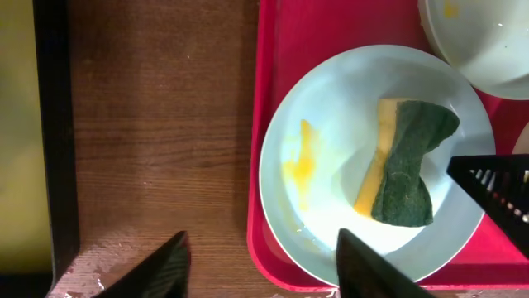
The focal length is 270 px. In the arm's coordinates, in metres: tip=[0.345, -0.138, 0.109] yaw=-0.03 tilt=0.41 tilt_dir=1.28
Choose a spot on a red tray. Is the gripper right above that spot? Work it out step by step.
Red tray: pixel (311, 29)
Where the gripper would land: (247, 184)
Gap right in the image ~ 0.047 m
Gap up in the image ~ 0.119 m
Image right, in the arm's axes = (cos(yaw), sin(yaw)) = (cos(-0.03), sin(-0.03)) = (1.000, -0.030)
Image up, in the arm's axes = (-sin(yaw), cos(yaw)) = (0.030, 1.000)
Move = gap right * image right + gap up * image up = 0.047 * (1.000, -0.030) + 0.119 * (0.030, 1.000) = (0.051, 0.118) m
New position = tip + move = (0.345, -0.138) + (0.051, 0.118) = (0.396, -0.020) m
Distance to move = sqrt(0.051**2 + 0.118**2) = 0.129 m
Lined up (within 0.02 m)? 0.129 >= 0.02, so no
